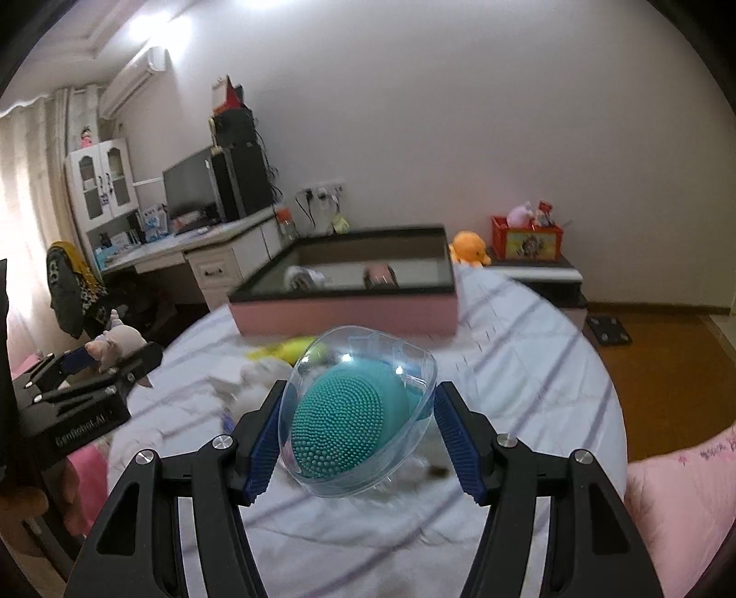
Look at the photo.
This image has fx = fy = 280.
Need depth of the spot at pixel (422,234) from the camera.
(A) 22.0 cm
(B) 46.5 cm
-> (B)
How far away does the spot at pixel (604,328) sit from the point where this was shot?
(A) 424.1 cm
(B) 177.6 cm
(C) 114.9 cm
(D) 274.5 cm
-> (C)
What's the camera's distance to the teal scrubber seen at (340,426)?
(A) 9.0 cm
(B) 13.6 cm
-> (A)
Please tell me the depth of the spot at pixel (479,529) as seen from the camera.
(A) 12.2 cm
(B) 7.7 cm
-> (A)
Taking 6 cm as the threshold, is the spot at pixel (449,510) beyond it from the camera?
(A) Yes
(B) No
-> (A)
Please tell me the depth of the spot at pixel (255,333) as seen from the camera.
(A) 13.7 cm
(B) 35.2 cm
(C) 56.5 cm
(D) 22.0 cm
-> (B)
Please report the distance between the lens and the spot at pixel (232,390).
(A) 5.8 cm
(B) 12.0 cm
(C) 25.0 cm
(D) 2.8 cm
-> (C)
